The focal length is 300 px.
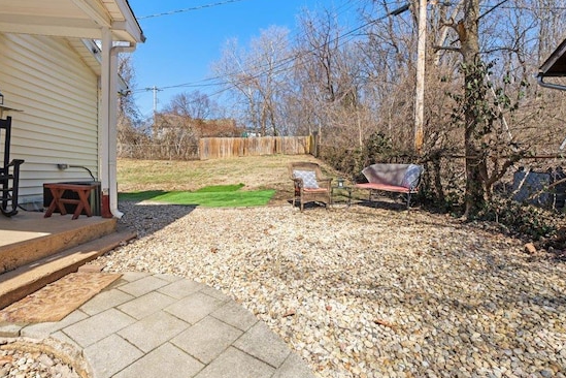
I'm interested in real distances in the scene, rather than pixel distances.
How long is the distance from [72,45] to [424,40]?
22.5ft

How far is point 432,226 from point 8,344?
4493 millimetres

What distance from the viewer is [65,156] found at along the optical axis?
5.28 meters

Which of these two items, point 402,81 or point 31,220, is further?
point 402,81

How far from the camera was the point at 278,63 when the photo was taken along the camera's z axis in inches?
809

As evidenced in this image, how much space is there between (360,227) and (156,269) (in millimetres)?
2667

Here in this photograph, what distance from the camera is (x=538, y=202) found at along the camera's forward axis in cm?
382

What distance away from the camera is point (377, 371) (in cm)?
153

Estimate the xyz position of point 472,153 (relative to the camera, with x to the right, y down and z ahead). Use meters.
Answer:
(2.75, -0.52, 4.43)

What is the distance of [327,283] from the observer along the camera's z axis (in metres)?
2.45

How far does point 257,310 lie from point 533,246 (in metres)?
3.18

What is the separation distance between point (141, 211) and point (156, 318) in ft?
12.7

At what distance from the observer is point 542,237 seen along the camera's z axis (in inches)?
137

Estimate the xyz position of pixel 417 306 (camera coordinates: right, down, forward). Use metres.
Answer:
(0.93, 0.81, 2.14)

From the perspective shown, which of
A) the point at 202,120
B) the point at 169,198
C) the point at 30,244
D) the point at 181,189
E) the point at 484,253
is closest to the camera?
the point at 30,244

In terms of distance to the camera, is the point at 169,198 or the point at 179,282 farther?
the point at 169,198

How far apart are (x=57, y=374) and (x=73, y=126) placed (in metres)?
5.17

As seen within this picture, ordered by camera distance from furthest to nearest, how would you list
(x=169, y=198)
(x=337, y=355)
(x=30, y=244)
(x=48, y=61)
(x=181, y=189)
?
(x=181, y=189)
(x=169, y=198)
(x=48, y=61)
(x=30, y=244)
(x=337, y=355)

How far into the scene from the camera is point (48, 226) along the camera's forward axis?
2.99 metres

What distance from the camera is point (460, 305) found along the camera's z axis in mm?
2178

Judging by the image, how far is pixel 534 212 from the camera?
3.74m

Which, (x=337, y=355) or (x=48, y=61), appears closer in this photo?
(x=337, y=355)

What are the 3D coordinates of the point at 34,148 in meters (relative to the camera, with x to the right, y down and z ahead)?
(-3.86, -0.64, 4.56)
